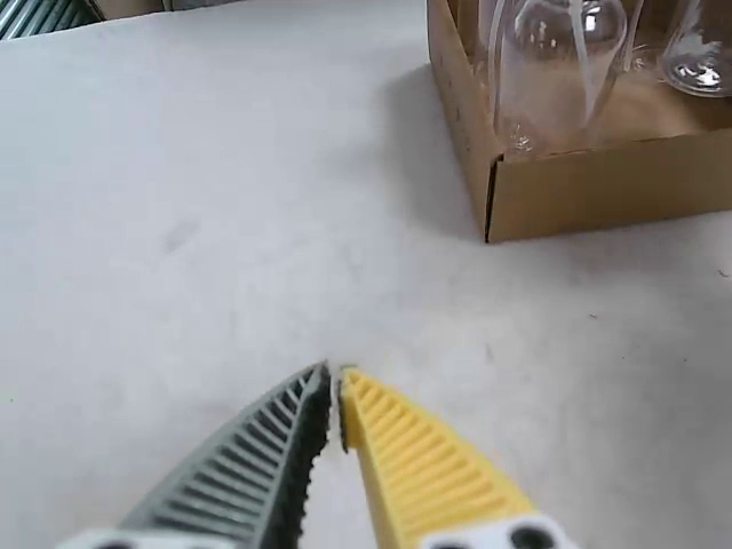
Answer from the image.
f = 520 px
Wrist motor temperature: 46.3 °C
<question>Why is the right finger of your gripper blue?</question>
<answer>The right finger isn't blue; it's yellow.</answer>
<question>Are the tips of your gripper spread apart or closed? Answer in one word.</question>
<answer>Closed</answer>
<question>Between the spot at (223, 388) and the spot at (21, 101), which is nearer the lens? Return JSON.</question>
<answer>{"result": "spot at (223, 388)"}</answer>
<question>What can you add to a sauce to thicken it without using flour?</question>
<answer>A cornstarch slurry</answer>
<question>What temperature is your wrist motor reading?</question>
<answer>My wrist motor is reading 46.3 °C.</answer>
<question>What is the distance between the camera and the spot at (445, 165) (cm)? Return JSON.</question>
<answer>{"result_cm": 28.2}</answer>
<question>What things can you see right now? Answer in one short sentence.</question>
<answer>I can see my two gripper fingers, a white surface, a cardboard box holding clear containers, and a dark green ribbed object in the far corner.</answer>
